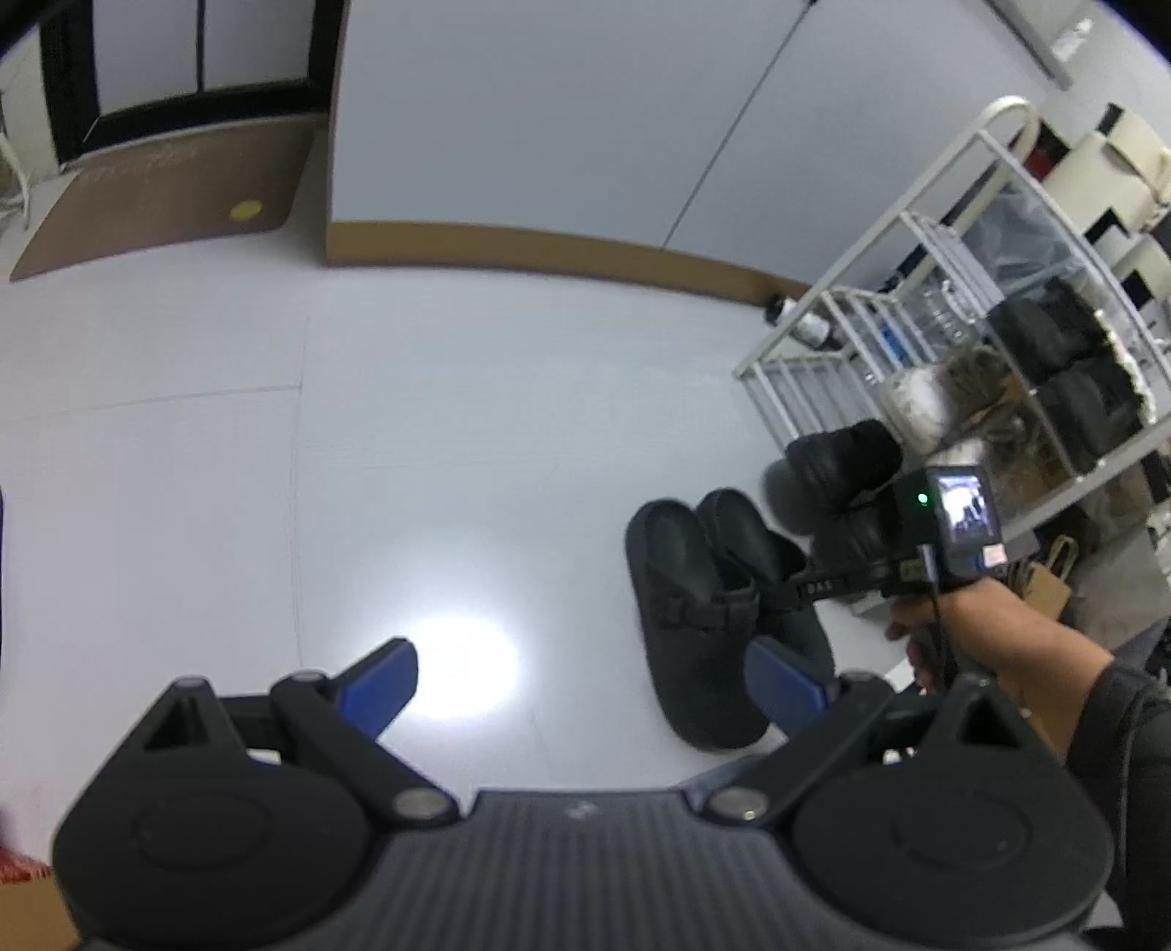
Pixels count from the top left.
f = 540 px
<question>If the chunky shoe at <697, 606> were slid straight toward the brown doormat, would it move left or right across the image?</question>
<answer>left</answer>
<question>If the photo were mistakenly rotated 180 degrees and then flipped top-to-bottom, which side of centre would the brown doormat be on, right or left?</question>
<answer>right</answer>
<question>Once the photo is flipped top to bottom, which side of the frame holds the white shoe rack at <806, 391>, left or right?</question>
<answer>right</answer>
